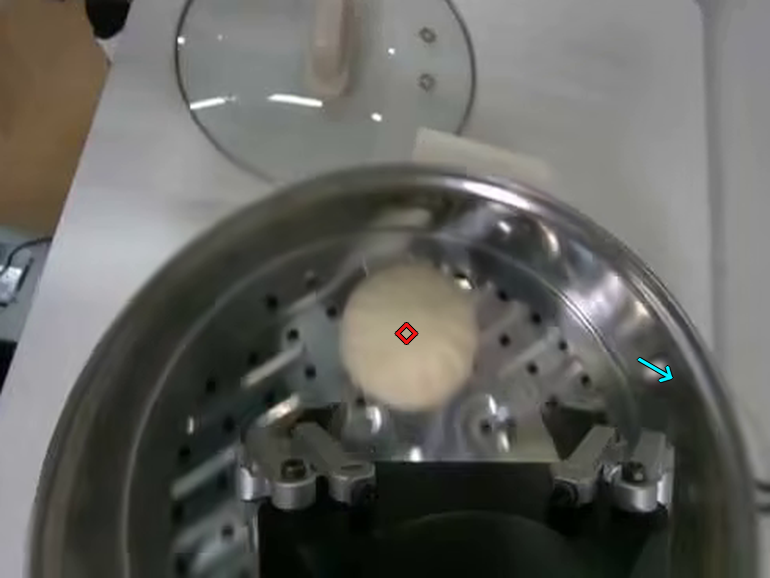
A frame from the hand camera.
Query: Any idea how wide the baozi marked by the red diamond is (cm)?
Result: 7 centimeters
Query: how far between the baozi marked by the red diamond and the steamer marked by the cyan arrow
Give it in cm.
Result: 13 centimeters
